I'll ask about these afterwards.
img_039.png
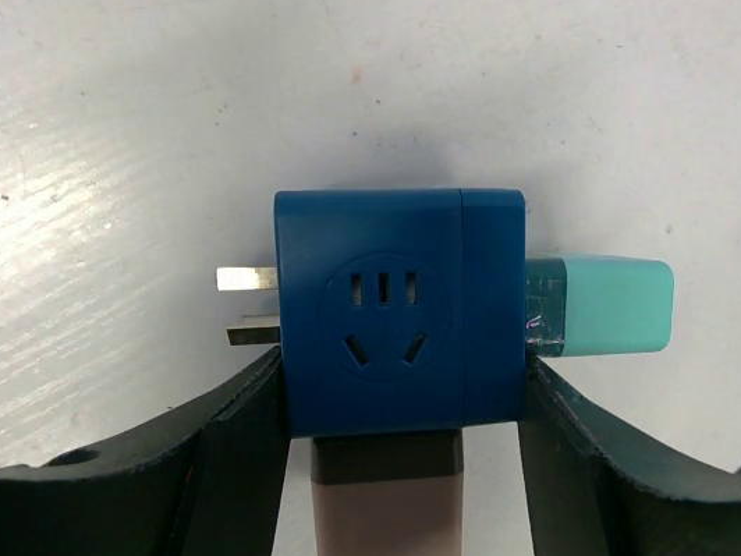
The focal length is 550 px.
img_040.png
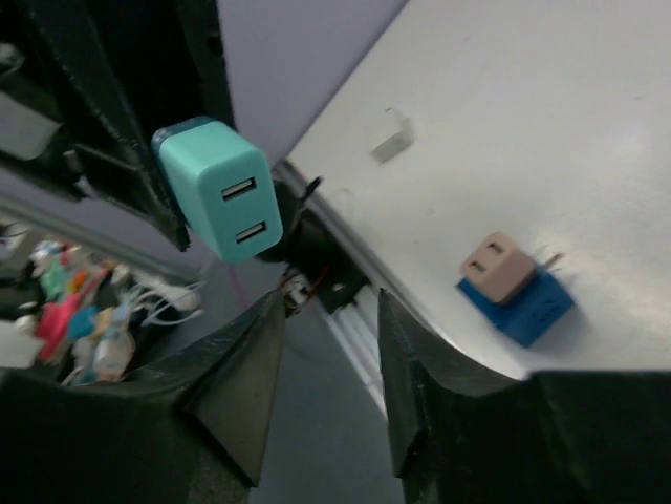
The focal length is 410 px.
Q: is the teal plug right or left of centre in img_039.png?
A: Right
